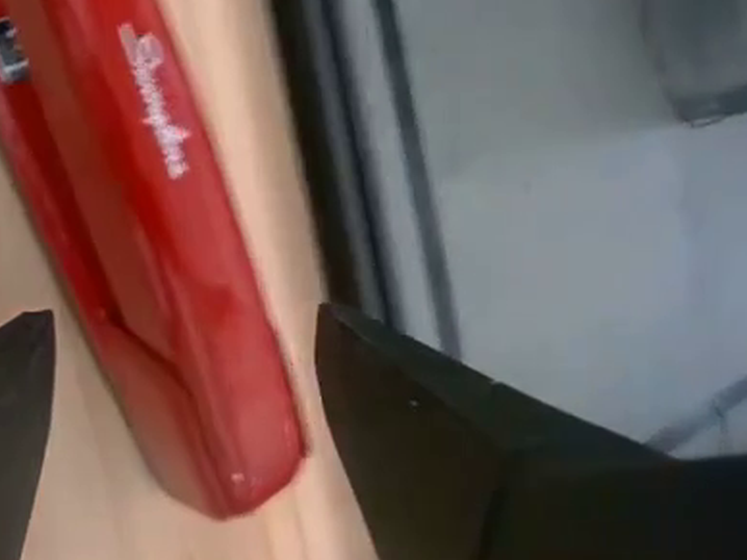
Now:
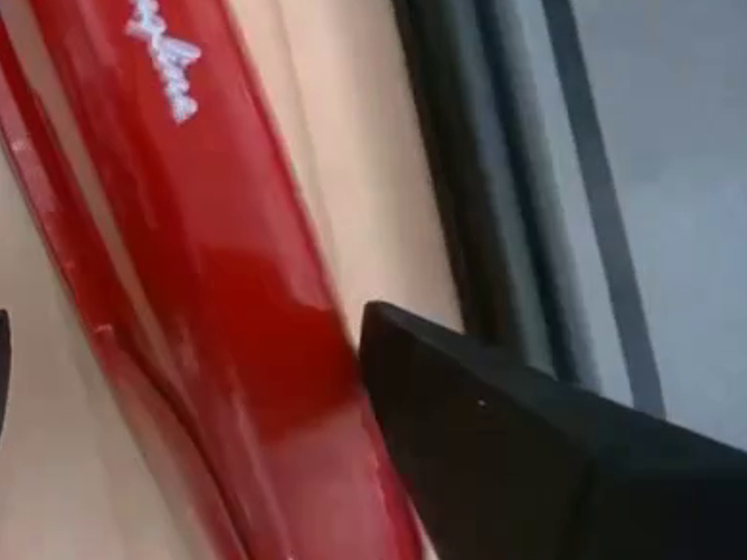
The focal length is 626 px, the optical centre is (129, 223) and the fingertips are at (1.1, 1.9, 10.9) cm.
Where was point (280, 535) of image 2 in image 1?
[230, 459]
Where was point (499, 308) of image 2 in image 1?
[348, 275]
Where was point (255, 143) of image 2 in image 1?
[215, 194]
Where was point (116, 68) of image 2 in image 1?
[134, 145]
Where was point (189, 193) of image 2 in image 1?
[178, 225]
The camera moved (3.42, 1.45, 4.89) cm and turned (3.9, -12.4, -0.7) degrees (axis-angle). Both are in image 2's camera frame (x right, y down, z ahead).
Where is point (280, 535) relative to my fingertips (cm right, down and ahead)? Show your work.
Match in image 1: (230, 459)
Lens distortion: small
Without the rotation = (230, 459) rotated by (-3.9, 12.4, 0.7) degrees = (378, 528)
Parallax in x = 378 - 280 = 98 px
Pixels from centre = 378 - 129 = 249 px
Depth = (focal length * move right - pixels from centre * move ahead) / parallax = (626 * 3.42 - 249 * 4.89) / 98 = (2140.92 - 1217.61) / 98 = 923.31 / 98 = 9.4 cm
Right of the camera = (x - centre x) * depth / focal length = (280 - 129) * 9.4 / 626 = 2.3 cm
Down from the camera = (y - centre y) * depth / focal length = (535 - 223) * 9.4 / 626 = 4.7 cm
Offset = (right, down, depth) - fingertips = (2.3, 4.7, 9.4) - (1.1, 1.9, 10.9) = (1.2, 2.8, -1.5) cm
If I closed now, would that point be between the fingertips? no
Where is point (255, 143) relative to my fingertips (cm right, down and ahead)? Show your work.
Match in image 1: (215, 194)
Lens distortion: small
Without the rotation = (215, 194) rotated by (-3.9, 12.4, 0.7) degrees = (360, 238)
Parallax in x = 360 - 255 = 105 px
Pixels from centre = 360 - 129 = 231 px
Depth = (focal length * move right - pixels from centre * move ahead) / parallax = (626 * 3.42 - 231 * 4.89) / 105 = (2140.92 - 1129.59) / 105 = 1011.33 / 105 = 9.6 cm
Right of the camera = (x - centre x) * depth / focal length = (255 - 129) * 9.6 / 626 = 1.9 cm
Down from the camera = (y - centre y) * depth / focal length = (143 - 223) * 9.6 / 626 = -1.2 cm
Offset = (right, down, depth) - fingertips = (1.9, -1.2, 9.6) - (1.1, 1.9, 10.9) = (0.8, -3.1, -1.3) cm
If I closed now, would that point be between the fingertips? no
